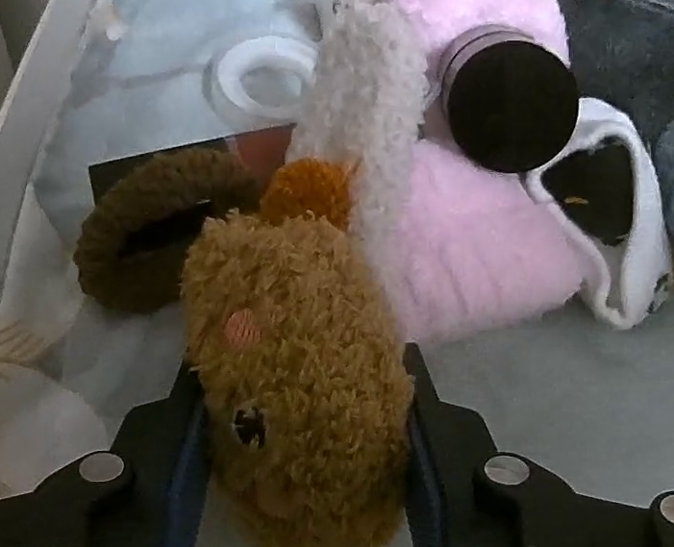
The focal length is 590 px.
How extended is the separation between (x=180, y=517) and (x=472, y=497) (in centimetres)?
4.0

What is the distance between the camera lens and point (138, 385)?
14.2 cm

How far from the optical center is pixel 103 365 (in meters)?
0.14

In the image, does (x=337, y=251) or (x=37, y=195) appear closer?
(x=337, y=251)

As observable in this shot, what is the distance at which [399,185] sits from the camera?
0.394ft

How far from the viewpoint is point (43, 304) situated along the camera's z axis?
143 mm

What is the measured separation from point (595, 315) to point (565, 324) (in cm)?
1.2

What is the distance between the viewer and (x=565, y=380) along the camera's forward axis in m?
0.17

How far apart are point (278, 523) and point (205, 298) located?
41 millimetres

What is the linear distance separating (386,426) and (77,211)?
0.366 feet

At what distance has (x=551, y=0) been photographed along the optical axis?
0.18 metres

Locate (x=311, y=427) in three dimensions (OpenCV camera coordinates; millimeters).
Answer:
(-4, 24, 90)

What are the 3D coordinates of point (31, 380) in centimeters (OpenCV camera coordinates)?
(-7.7, 2.8, 13.4)

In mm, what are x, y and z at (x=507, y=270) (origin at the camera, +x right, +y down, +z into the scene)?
(48, -1, 163)

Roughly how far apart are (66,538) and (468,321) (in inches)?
4.79

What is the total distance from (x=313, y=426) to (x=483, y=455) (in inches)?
1.04

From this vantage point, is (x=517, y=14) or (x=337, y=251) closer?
(x=337, y=251)

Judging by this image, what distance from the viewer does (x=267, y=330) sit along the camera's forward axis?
0.10 metres

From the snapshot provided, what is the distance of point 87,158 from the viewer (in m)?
0.16

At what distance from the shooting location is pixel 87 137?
0.17 meters
